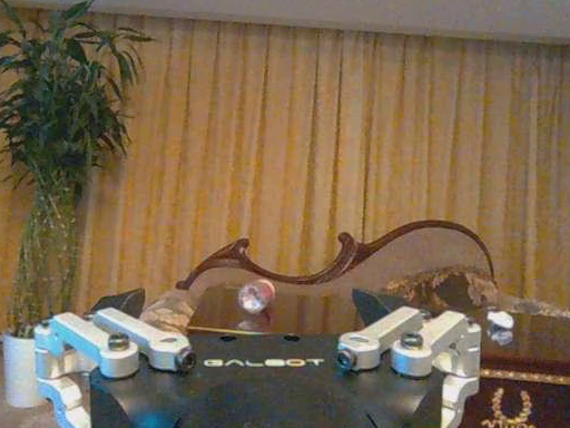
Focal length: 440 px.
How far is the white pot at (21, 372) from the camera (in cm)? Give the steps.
Physical span ≈ 35.4 cm
Edges: (18, 338), (25, 407)
Apparent span = √((25 - 18)² + (407 - 338)²) = 69 px
Distance from the camera = focal length · physical span / apparent span = 440 · 35.4 / 69 = 225.7 cm
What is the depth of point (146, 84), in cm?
301.3
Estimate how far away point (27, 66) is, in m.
2.22
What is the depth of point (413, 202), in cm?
293.4
